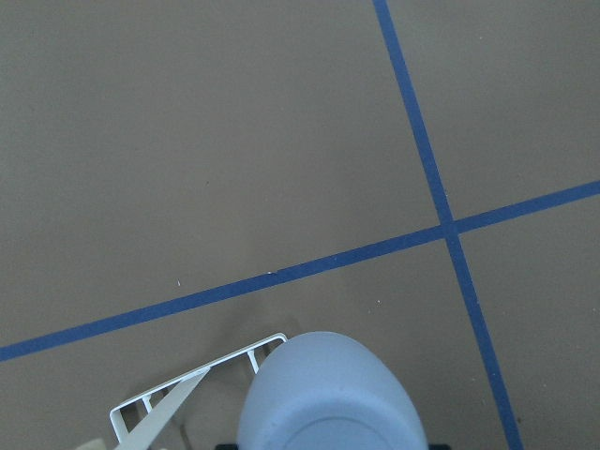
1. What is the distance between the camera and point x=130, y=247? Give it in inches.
12.9 in
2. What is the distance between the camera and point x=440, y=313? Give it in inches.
12.7 in
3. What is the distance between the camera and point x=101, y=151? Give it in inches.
13.1 in
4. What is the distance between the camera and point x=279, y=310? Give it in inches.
12.7 in
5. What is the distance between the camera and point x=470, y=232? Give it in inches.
12.9 in
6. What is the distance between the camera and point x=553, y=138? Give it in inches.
13.1 in
